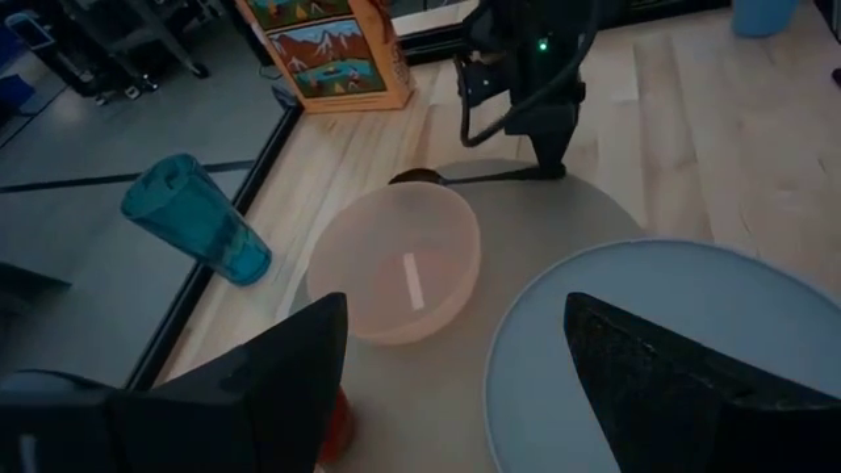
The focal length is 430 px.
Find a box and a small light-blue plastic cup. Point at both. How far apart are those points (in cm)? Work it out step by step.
Box: pixel (329, 38), depth: about 60.5 cm
Small light-blue plastic cup: pixel (176, 204), depth: about 42.6 cm
Gap across the image: about 27.6 cm
Depth gap = 60.5 - 42.6 = 17.9 cm
Straight-line distance = sqrt(gap across the image^2 + depth gap^2) = sqrt(27.6^2 + 17.9^2) = 32.9 cm
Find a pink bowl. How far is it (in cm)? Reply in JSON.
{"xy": [398, 251], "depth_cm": 47.9}
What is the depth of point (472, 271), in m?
0.381
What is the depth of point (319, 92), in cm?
70.0
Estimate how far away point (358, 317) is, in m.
0.418
